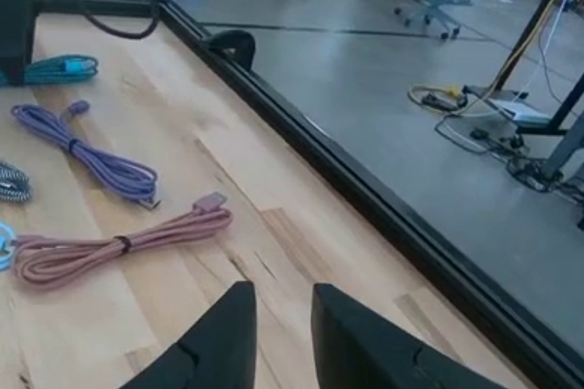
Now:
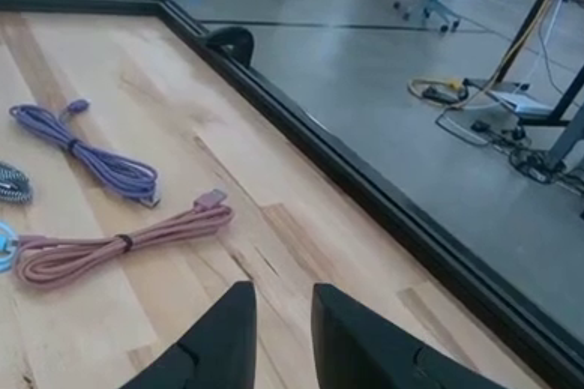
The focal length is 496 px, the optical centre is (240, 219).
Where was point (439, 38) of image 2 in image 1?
[439, 45]
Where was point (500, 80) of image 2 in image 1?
[499, 88]
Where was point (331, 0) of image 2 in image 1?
[332, 5]
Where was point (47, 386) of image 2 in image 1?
[44, 386]
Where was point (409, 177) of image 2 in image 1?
[407, 184]
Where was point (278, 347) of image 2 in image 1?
[275, 351]
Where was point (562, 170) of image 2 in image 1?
[559, 179]
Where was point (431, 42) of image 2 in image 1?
[431, 49]
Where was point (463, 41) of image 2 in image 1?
[462, 48]
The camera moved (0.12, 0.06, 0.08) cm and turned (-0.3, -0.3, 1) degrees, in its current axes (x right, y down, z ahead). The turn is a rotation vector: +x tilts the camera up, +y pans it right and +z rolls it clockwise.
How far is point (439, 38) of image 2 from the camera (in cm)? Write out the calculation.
Same point in image 1: (439, 45)
Lens distortion: small
Without the rotation = (439, 45) rotated by (0.3, 0.3, -1) degrees = (439, 38)
Parallax in x = 439 − 439 = 0 px, too small to triangulate
Depth ≈ 410.4 cm
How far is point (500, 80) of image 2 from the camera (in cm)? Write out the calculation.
Same point in image 1: (499, 88)
Lens distortion: small
Without the rotation = (499, 88) rotated by (0.3, 0.3, -1) degrees = (500, 80)
Parallax in x = 500 − 500 = 0 px, too small to triangulate
Depth ≈ 321.5 cm
